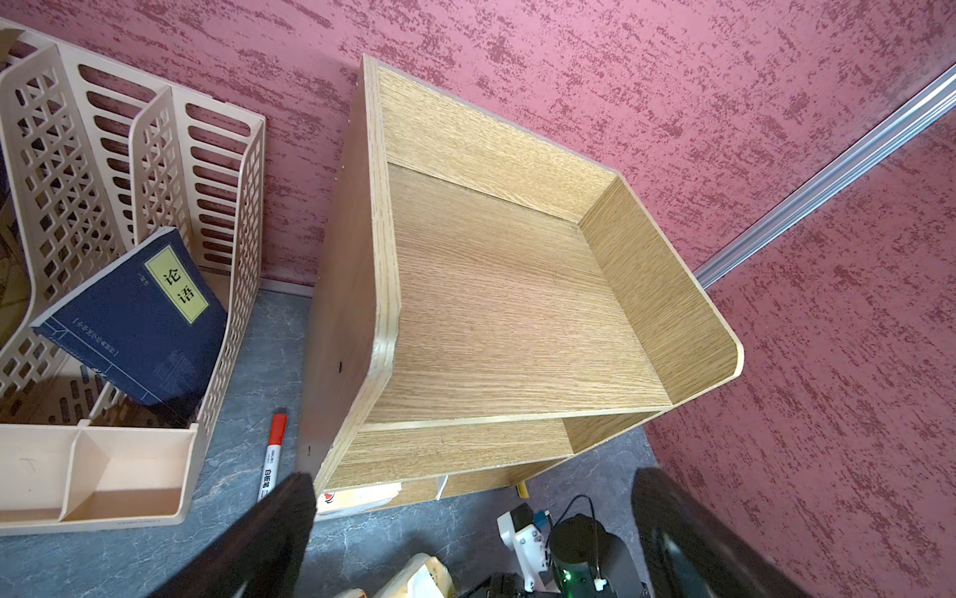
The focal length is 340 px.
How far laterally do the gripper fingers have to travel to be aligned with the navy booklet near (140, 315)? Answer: Left 34.0 cm
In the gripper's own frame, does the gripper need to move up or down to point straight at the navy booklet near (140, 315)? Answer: Down
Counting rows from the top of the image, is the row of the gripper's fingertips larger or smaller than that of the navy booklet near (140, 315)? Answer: Larger
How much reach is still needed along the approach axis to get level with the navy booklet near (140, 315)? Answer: 23.4 cm
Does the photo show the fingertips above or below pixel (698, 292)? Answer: Below
